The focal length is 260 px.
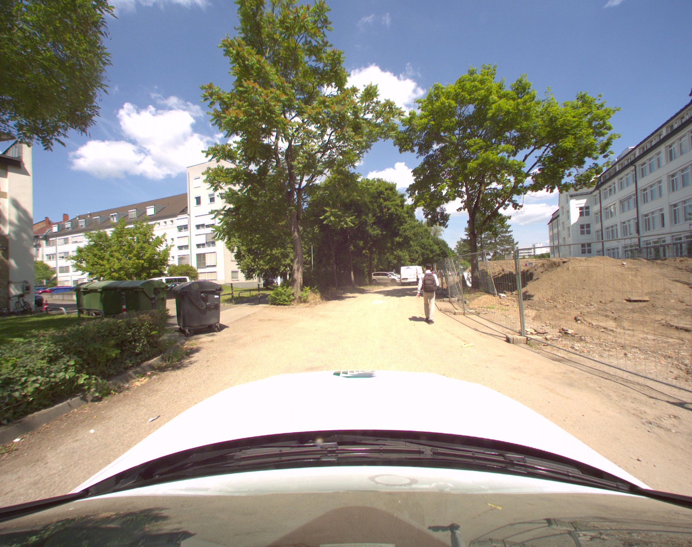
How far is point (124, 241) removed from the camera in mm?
28102

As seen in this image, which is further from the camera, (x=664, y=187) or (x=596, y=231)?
(x=596, y=231)

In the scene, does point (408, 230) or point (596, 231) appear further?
point (596, 231)

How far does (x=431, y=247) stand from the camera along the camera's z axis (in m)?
60.8

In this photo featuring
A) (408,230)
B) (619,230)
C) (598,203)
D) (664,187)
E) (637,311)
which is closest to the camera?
(637,311)

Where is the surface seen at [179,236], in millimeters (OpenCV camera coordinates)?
(-28654, -5906, 43337)

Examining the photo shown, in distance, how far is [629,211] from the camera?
4289cm

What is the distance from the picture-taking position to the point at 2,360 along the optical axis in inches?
104

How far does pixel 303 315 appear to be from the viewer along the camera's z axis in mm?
9895

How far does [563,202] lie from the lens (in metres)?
64.0

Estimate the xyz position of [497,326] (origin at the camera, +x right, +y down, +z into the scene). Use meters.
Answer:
(3.90, 1.42, 6.89)

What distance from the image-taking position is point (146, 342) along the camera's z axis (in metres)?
4.25

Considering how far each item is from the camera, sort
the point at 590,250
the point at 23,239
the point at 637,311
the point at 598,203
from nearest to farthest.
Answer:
the point at 637,311, the point at 23,239, the point at 598,203, the point at 590,250

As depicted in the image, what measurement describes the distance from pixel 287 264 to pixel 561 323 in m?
24.5

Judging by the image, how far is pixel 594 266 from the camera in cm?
1139

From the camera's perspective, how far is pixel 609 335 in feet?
18.2

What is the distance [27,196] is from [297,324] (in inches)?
669

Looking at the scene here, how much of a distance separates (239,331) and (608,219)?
2719 inches

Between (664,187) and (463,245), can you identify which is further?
(463,245)

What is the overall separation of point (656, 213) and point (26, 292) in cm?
6473

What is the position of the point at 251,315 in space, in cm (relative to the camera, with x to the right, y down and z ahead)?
(-388, 169, 1013)

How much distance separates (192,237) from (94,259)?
1654 cm

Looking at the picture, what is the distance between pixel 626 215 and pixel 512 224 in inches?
872
